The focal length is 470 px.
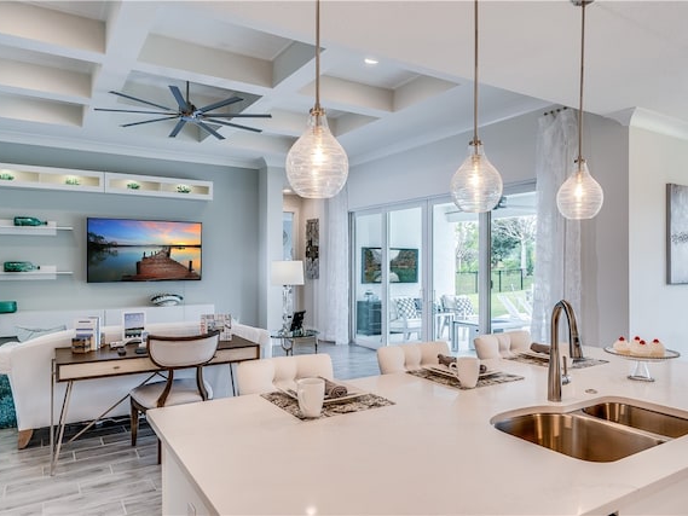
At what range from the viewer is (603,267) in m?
4.08

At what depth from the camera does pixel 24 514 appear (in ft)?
8.40

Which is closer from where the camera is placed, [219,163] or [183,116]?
[183,116]

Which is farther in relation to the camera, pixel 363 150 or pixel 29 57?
pixel 363 150

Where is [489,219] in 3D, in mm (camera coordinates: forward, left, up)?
(5235, -1614, 430)

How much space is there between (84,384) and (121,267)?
3206 mm

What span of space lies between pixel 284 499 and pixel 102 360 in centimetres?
262

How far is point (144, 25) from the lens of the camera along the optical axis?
3229 millimetres

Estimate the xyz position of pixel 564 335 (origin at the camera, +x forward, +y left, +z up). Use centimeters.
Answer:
(423, -198, -70)

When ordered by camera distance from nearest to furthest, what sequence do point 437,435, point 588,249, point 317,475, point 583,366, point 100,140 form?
1. point 317,475
2. point 437,435
3. point 583,366
4. point 588,249
5. point 100,140

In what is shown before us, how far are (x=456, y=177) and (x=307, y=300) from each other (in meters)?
6.77

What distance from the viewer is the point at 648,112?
3.93m

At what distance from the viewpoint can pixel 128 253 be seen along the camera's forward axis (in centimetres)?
652

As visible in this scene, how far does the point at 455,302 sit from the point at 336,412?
14.4 ft

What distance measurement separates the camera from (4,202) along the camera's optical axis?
5.87 metres

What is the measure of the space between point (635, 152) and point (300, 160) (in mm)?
3446

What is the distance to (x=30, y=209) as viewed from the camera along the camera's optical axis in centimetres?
602

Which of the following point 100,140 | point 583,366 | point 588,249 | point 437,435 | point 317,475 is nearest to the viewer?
point 317,475

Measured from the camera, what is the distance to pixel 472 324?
544 centimetres

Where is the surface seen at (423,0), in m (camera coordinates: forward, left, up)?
(2.26, -0.38, 1.23)

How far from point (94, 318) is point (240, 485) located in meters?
2.92

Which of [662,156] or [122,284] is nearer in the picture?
[662,156]

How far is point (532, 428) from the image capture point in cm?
171
